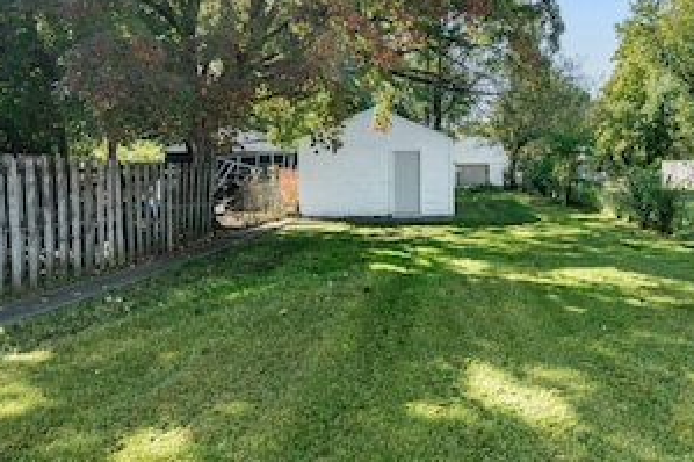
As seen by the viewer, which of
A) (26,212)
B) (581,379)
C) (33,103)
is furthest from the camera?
(33,103)

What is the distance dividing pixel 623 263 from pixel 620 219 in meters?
7.83

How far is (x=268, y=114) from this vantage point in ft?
52.6

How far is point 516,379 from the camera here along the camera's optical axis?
4386 millimetres

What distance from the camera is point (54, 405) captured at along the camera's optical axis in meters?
4.41

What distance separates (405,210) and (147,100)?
38.0 ft

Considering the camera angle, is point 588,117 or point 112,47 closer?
point 112,47

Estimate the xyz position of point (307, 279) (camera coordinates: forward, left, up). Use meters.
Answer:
(8.42, 0.42, -0.62)

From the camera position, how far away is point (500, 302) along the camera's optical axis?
6.84m

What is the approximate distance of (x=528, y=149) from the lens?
111ft

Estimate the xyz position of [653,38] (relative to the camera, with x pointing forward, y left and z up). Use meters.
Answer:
(31.31, -17.87, 11.18)

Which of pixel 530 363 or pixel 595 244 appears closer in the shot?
pixel 530 363

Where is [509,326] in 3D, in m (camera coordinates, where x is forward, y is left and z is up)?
(5.85, -1.65, -0.93)

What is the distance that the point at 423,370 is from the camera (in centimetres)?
470

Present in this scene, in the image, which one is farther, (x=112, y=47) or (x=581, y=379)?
(x=112, y=47)

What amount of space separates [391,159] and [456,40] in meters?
6.60

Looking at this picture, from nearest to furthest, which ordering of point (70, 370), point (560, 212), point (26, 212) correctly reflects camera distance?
1. point (70, 370)
2. point (26, 212)
3. point (560, 212)

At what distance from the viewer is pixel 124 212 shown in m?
10.7

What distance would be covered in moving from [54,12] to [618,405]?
9.20 meters

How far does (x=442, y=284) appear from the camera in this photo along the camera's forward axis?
26.2 ft

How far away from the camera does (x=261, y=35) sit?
40.4 ft

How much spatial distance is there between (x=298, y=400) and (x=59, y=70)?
777 centimetres

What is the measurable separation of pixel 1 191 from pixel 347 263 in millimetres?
4529
